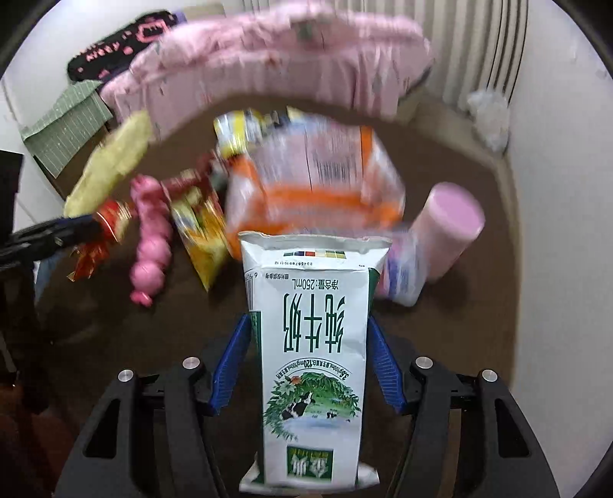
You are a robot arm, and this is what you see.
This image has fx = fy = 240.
camera range gap pixel (367, 138) over pixel (280, 295) (centimetres): 9.8
pixel (480, 148) camera range (centimetres): 113.7
pixel (292, 141) depth (from camera) (centimetres): 19.1
d(pixel (280, 295), pixel (367, 138)) (centimetres): 17.6
pixel (212, 429) distance from lens (centimetres): 12.2
pixel (404, 371) observed depth (centimetres): 7.2
